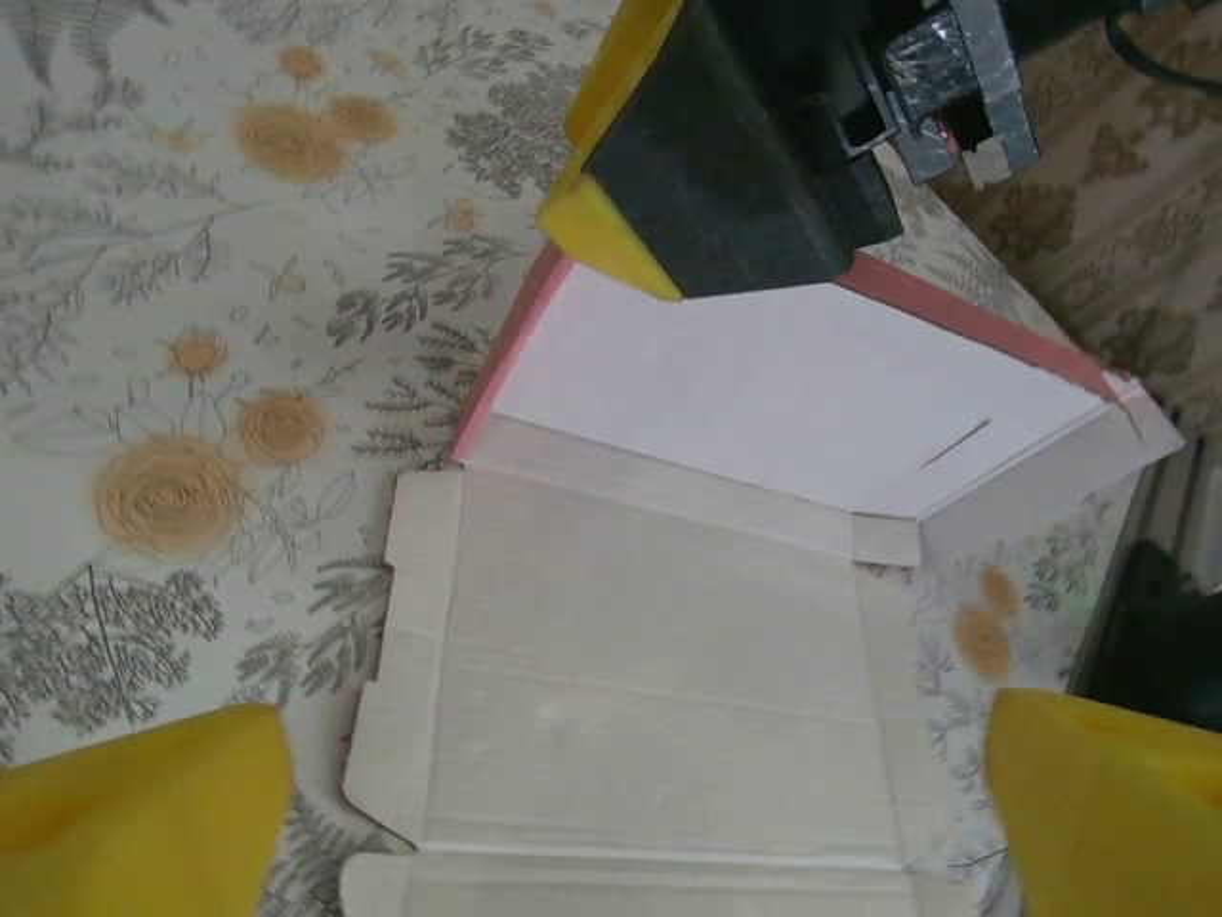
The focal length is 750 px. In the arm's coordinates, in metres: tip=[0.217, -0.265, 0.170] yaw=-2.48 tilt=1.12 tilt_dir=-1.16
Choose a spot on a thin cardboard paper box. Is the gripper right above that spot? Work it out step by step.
Thin cardboard paper box: at (642, 705)
Where the gripper would land: (381, 862)
Gap right in the picture ≈ 0.084 m
Gap up in the picture ≈ 0.055 m
Picture right, in the arm's axes = (cos(yaw), sin(yaw)) = (cos(-2.48), sin(-2.48)) = (-0.789, -0.614)
Picture up, in the arm's axes = (-sin(yaw), cos(yaw)) = (0.614, -0.789)
Move = gap right × picture right + gap up × picture up = 0.084 × (-0.789, -0.614) + 0.055 × (0.614, -0.789) = (-0.033, -0.095) m
Target = tip + move = (0.217, -0.265) + (-0.033, -0.095) = (0.184, -0.360) m
Length of the move = √((-0.033)² + (-0.095)²) = 0.101 m
Lined up (within 0.02 m)? 0.101 ≥ 0.02, so no
